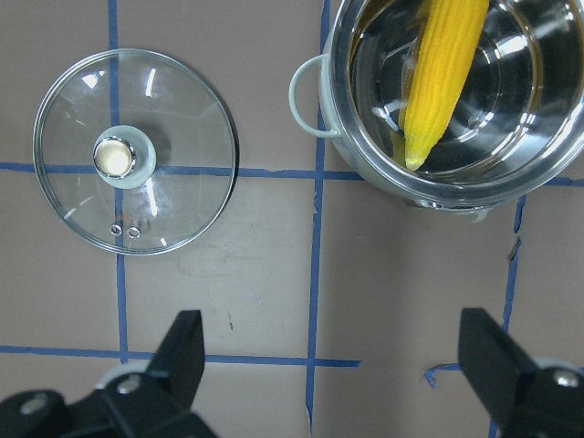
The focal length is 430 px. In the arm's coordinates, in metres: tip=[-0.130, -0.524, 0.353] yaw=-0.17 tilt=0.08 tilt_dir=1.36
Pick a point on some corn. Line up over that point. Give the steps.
Corn: at (454, 23)
Spot straight below the gripper: (315, 211)
Gap right in the picture ≈ 0.129 m
Gap up in the picture ≈ 0.182 m
Picture right, in the arm's axes = (cos(yaw), sin(yaw)) = (cos(-0.17), sin(-0.17)) = (0.986, -0.169)
Picture up, in the arm's axes = (-sin(yaw), cos(yaw)) = (0.169, 0.986)
Move = gap right × picture right + gap up × picture up = 0.129 × (0.986, -0.169) + 0.182 × (0.169, 0.986) = (0.158, 0.158) m
Goal = tip + move = (-0.130, -0.524) + (0.158, 0.158) = (0.028, -0.366) m
Length of the move = √(0.158² + 0.158²) = 0.223 m
Lined up to begin with (within 0.02 m)? 0.223 ≥ 0.02, so no
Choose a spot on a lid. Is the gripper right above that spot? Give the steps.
Lid: at (137, 137)
Spot straight below the gripper: (315, 211)
Gap right in the picture ≈ -0.189 m
Gap up in the picture ≈ 0.087 m
Picture right, in the arm's axes = (cos(yaw), sin(yaw)) = (cos(-0.17), sin(-0.17)) = (0.986, -0.169)
Picture up, in the arm's axes = (-sin(yaw), cos(yaw)) = (0.169, 0.986)
Move = gap right × picture right + gap up × picture up = -0.189 × (0.986, -0.169) + 0.087 × (0.169, 0.986) = (-0.172, 0.118) m
Goal = tip + move = (-0.130, -0.524) + (-0.172, 0.118) = (-0.302, -0.406) m
Length of the move = √((-0.172)² + 0.118²) = 0.209 m
Lined up (within 0.02 m)? 0.209 ≥ 0.02, so no
